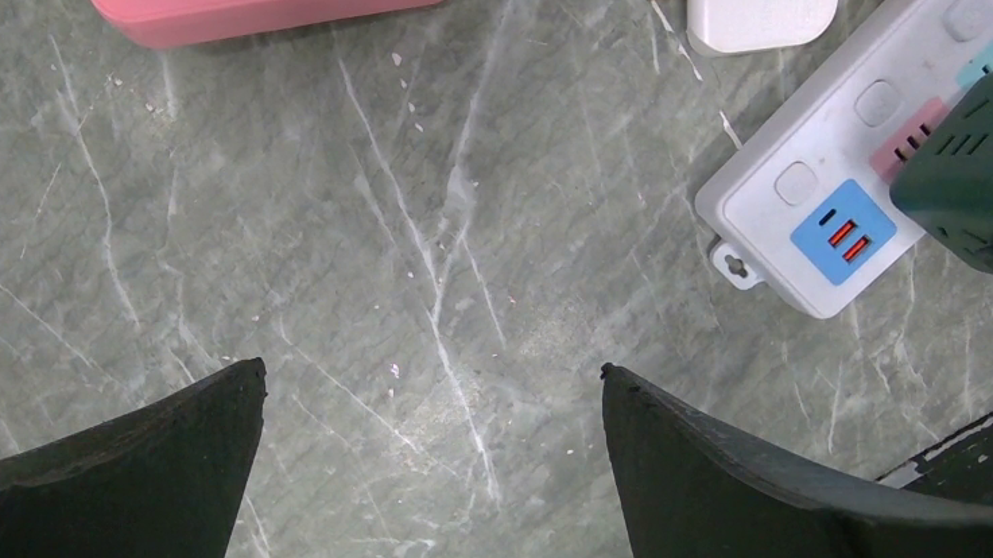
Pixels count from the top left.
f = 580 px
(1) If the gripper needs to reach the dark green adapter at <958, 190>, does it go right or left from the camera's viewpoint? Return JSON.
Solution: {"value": "right"}
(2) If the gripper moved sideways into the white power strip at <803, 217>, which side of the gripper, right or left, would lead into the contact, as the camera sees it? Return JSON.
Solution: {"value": "right"}
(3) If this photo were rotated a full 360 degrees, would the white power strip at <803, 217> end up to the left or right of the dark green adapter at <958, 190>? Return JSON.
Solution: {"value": "left"}
